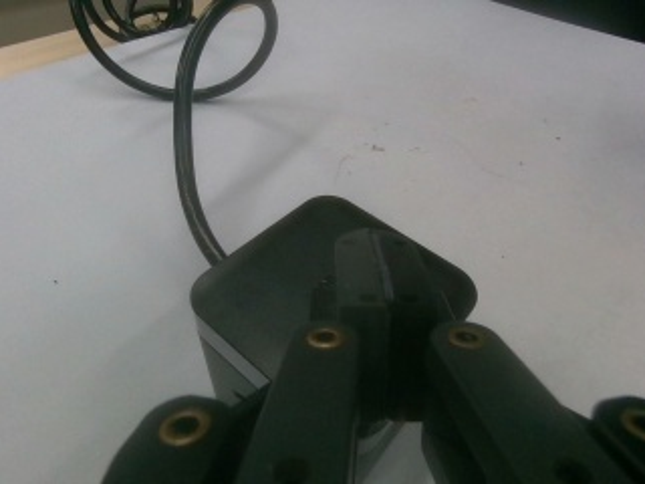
> Going by depth from the camera, is the point at column 146, row 55 the nearer one relative to the point at column 301, row 366?
A) Yes
B) No
B
> So how far away from us is the point at column 621, row 275 in this picture?
A) 205 mm
B) 106 mm
A
> What distance separates the point at column 323, row 301 from the point at column 146, row 55?
A) 183 mm
B) 310 mm
C) 525 mm
D) 108 mm
B
